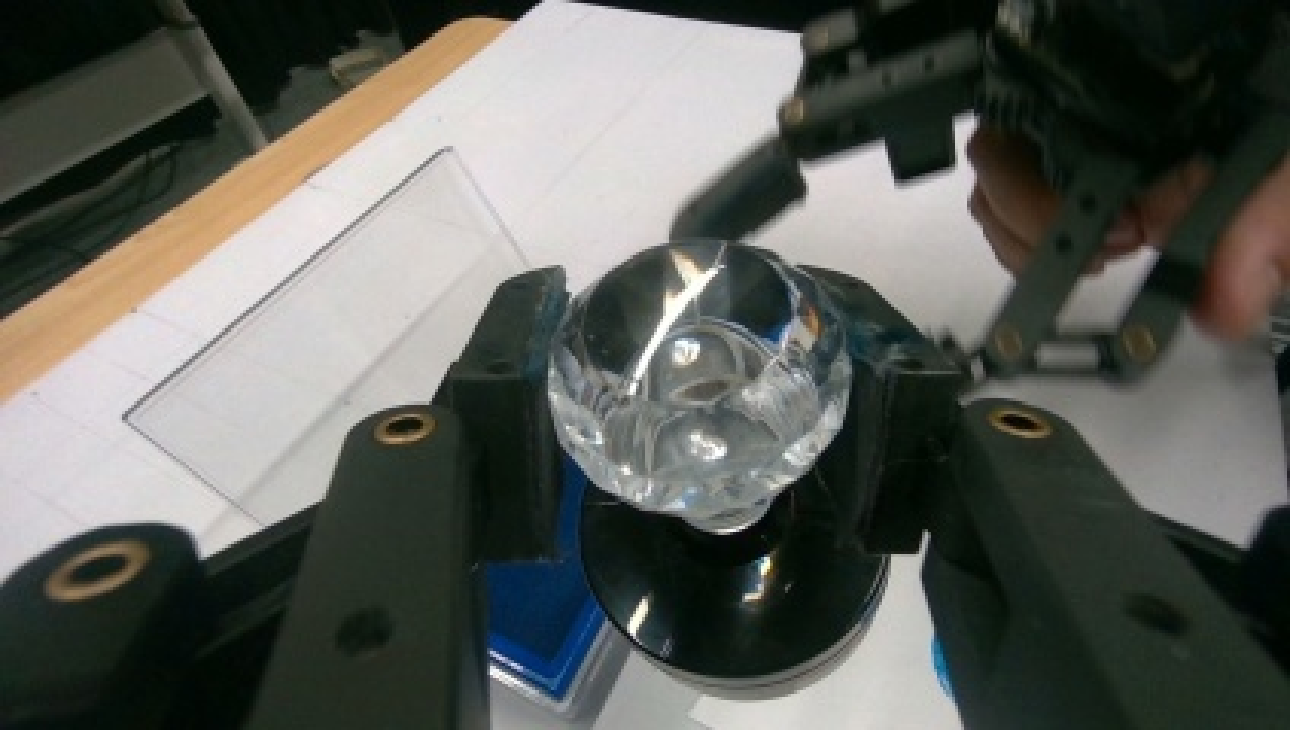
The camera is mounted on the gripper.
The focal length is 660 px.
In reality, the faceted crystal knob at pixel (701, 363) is 4 centimeters wide.
